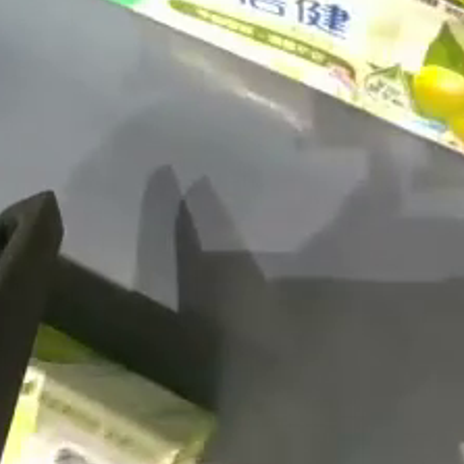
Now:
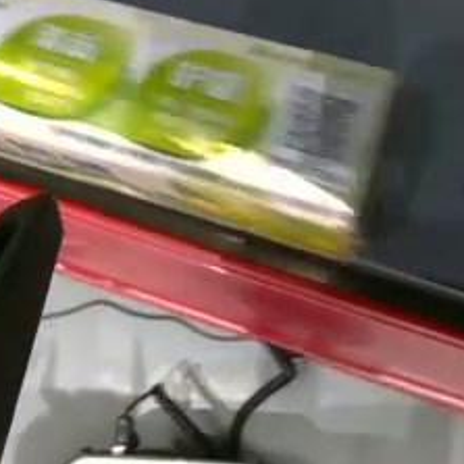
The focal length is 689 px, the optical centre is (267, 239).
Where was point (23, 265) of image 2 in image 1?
on the gripper
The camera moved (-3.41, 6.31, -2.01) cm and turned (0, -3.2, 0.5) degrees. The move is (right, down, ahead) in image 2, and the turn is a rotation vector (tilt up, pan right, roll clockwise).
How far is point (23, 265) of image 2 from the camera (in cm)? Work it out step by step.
Same point in image 1: it moves with the camera, so can't triangulate
Depth ≈ 10.8 cm
